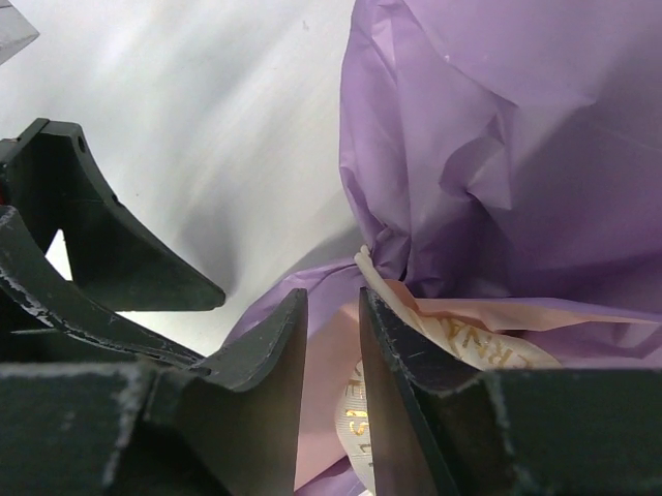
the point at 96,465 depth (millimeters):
30
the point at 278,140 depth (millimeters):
238
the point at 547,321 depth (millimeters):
158
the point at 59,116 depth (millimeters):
319
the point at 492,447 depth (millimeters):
33
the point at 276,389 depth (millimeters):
78
